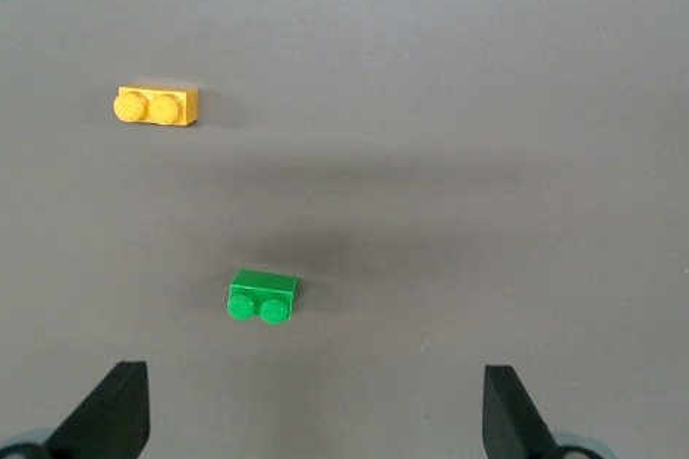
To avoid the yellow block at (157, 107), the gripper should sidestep right.
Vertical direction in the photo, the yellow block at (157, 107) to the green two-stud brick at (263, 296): down.
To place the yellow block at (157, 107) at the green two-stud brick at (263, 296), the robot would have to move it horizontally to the right in the image.
